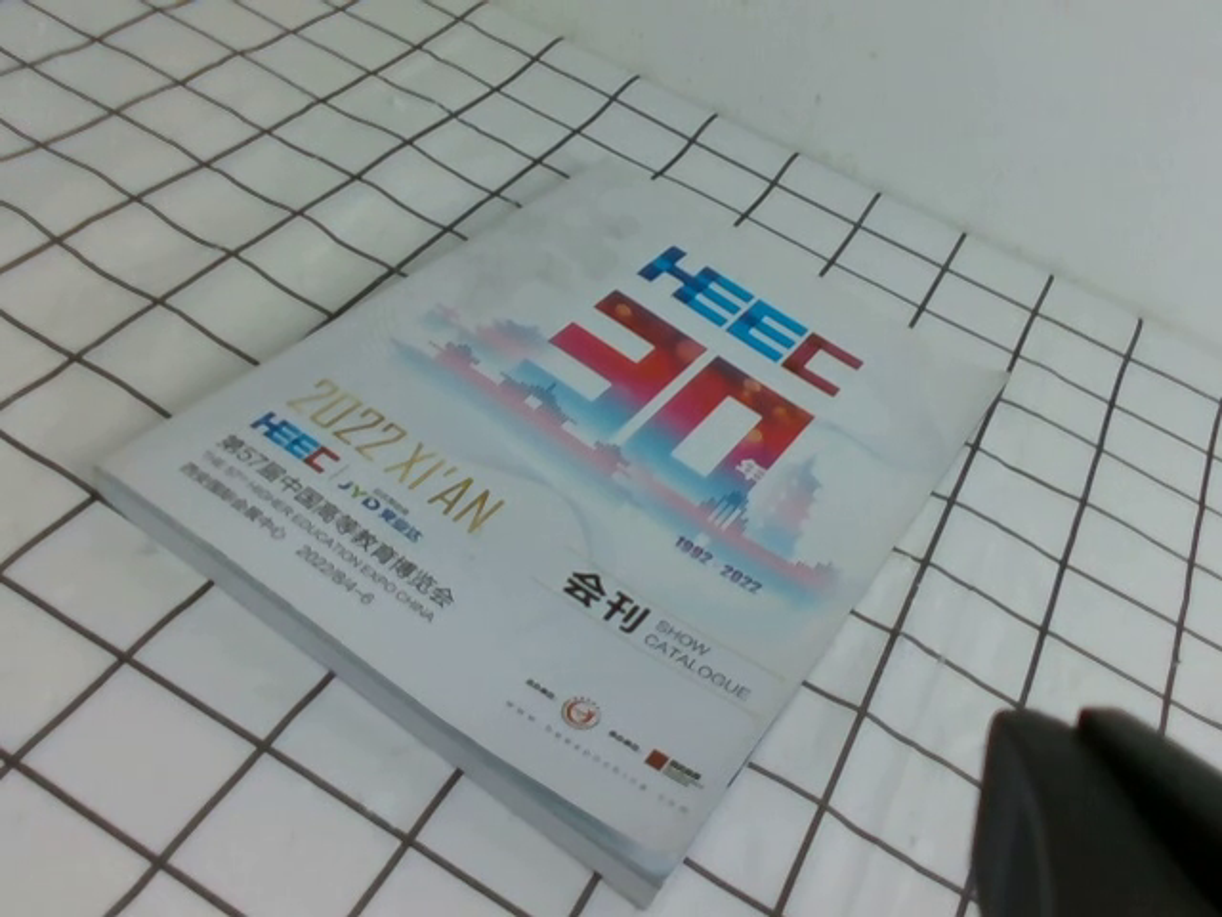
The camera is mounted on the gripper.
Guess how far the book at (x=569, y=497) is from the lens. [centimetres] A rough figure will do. approx. 40 centimetres
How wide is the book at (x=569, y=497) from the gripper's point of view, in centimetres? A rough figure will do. approx. 22 centimetres
